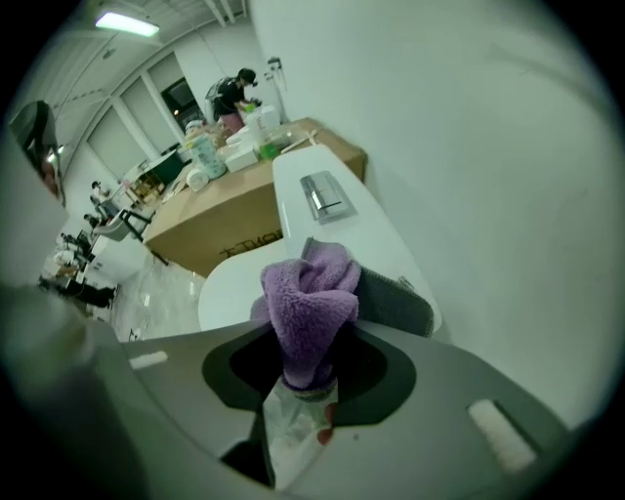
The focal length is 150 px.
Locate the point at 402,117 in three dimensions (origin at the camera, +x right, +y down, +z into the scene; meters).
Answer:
(0.165, -0.227, 0.195)

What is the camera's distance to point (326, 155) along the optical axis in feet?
0.853

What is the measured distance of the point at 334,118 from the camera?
457 millimetres

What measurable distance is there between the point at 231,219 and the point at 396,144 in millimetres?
481

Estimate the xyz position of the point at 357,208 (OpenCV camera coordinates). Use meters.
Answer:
(0.056, -0.041, 0.174)

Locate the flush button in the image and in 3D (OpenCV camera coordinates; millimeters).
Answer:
(321, 194), at (11, -58, 175)

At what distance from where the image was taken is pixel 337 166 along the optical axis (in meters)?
0.233

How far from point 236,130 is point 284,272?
255.9cm

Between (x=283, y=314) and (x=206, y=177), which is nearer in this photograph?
(x=283, y=314)

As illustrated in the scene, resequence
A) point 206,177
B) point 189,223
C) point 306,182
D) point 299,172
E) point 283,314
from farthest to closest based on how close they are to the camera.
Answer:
1. point 206,177
2. point 189,223
3. point 299,172
4. point 306,182
5. point 283,314

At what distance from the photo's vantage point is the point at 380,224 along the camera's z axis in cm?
15.9

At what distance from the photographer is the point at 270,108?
4.344ft

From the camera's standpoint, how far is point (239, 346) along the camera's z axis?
56 millimetres

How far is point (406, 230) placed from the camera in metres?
0.324

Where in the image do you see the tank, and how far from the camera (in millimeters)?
(376, 239), 150 millimeters

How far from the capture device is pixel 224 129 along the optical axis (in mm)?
1794

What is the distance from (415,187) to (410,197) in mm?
30

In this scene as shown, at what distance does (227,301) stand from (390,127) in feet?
2.299

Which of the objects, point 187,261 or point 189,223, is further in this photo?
point 187,261

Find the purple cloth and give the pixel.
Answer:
(308, 289)
